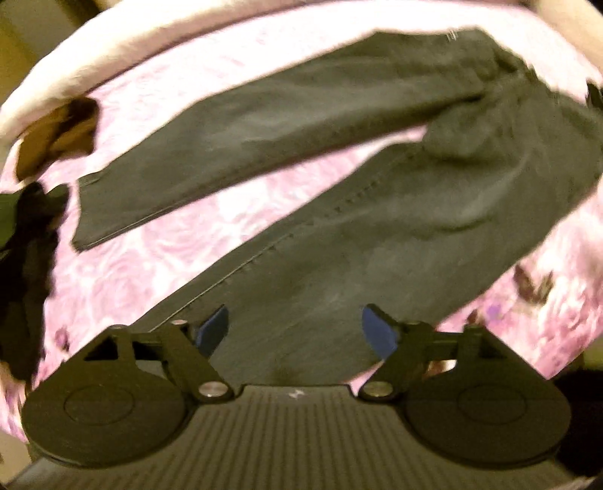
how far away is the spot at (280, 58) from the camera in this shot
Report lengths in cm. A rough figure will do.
Around 42 cm
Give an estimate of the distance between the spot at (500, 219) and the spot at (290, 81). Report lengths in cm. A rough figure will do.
Around 35 cm
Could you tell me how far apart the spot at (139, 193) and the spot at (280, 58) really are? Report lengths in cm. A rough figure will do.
Around 33 cm
